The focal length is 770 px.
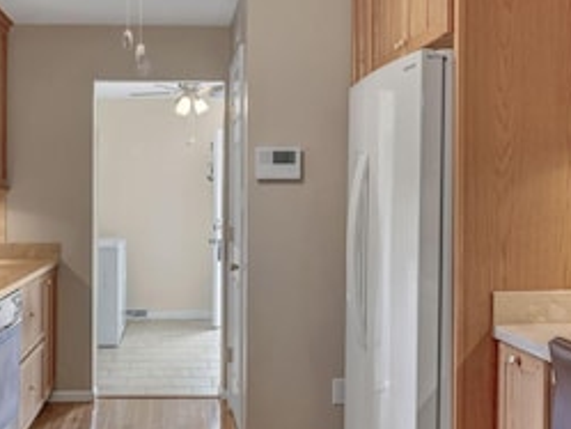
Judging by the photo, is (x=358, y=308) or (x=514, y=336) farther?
(x=358, y=308)

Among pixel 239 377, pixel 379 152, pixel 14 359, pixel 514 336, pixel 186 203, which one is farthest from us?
pixel 186 203

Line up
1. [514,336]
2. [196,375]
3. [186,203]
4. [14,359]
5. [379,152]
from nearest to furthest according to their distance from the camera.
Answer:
1. [514,336]
2. [379,152]
3. [14,359]
4. [196,375]
5. [186,203]

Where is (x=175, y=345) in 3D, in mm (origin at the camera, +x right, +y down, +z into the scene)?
(-984, 1147, 6770)

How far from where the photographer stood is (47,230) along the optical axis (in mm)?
4816

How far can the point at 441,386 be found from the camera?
2.60 m

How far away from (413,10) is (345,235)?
1295 mm

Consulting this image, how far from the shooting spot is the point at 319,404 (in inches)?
154

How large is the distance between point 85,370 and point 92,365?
5 cm

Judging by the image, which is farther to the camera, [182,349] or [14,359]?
[182,349]

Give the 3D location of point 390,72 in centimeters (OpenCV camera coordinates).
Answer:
(36, -50, 277)

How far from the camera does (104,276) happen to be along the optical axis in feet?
22.0

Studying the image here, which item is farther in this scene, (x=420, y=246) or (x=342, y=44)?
(x=342, y=44)

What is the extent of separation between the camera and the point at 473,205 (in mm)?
2518

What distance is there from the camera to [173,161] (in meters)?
8.12

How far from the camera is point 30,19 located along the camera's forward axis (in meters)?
4.64

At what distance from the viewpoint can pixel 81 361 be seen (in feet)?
15.8

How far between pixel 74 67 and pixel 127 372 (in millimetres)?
2307

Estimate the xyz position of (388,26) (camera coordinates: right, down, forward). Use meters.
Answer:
(0.42, -0.79, 3.28)

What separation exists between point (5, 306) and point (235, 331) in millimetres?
1533

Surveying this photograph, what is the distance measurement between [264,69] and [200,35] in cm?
127

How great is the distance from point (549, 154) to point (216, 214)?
226 inches

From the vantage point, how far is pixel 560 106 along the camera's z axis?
2558mm
